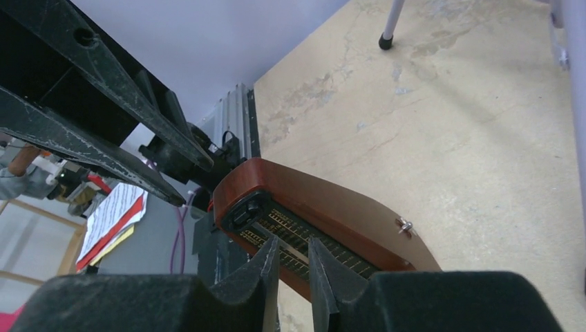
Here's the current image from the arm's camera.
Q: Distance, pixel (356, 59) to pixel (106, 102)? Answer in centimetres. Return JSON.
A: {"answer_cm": 40.5}
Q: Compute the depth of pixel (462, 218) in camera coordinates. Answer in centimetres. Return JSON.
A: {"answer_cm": 27.0}
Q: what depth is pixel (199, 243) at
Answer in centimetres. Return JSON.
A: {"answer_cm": 51.0}
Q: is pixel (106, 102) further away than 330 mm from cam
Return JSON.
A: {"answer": false}
